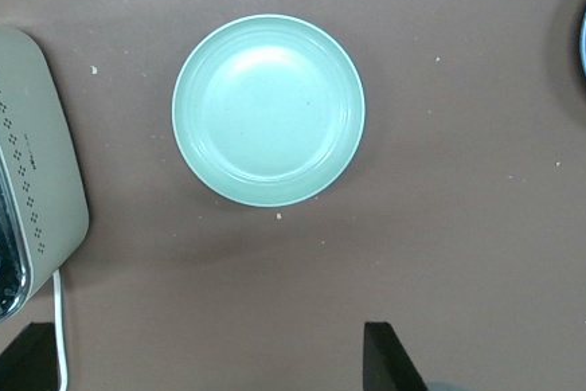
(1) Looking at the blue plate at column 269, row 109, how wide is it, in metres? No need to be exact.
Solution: 0.20m
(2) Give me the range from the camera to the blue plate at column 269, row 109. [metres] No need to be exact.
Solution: 0.55m
